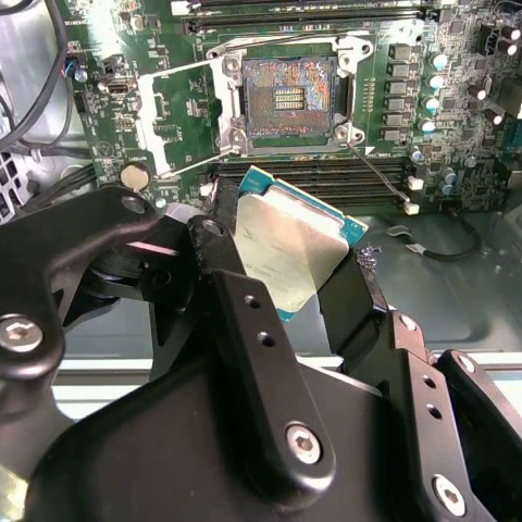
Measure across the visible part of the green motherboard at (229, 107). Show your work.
Physical span ≈ 27.9 cm
Endpoints: (77, 107), (498, 107)
Apparent span = 498 - 77 = 421 px
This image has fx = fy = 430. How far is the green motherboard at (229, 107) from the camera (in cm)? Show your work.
Depth = focal length · physical span / apparent span = 430 · 27.9 / 421 = 28.5 cm
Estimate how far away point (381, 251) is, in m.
0.30
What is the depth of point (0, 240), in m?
0.08
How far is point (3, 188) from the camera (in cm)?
30.8
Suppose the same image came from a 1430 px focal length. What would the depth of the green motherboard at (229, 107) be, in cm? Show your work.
Depth = focal length · physical span / apparent span = 1430 · 27.9 / 421 = 94.8 cm
